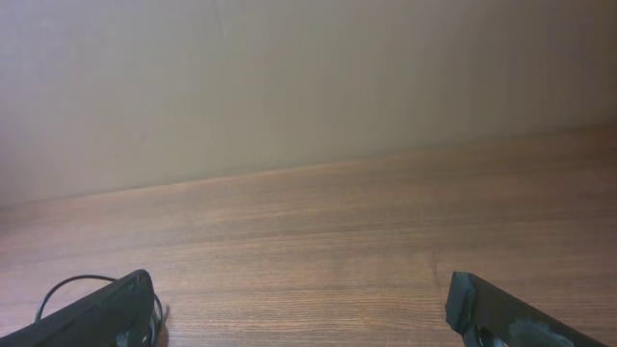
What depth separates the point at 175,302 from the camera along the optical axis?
1.194 feet

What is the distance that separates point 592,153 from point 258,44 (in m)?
0.560

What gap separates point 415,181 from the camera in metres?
0.498

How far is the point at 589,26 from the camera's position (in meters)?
0.487

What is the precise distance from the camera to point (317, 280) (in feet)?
1.145

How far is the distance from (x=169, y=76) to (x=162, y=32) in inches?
3.11

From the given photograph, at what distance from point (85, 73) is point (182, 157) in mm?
246

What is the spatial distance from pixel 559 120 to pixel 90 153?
37.64 inches

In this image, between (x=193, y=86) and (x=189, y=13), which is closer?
(x=189, y=13)

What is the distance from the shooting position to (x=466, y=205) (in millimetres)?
417

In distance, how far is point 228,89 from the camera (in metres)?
0.600

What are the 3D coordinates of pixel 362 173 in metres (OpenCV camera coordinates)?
(0.101, 0.001, 0.563)

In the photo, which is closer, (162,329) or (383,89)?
(162,329)

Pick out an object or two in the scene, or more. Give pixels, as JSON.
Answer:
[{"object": "cables", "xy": [82, 278]}]

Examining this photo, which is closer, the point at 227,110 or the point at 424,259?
the point at 424,259

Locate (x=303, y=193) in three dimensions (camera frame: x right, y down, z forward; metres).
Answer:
(-0.004, 0.036, 0.540)

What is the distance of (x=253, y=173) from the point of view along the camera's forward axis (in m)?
0.658

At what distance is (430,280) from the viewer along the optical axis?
0.319 meters
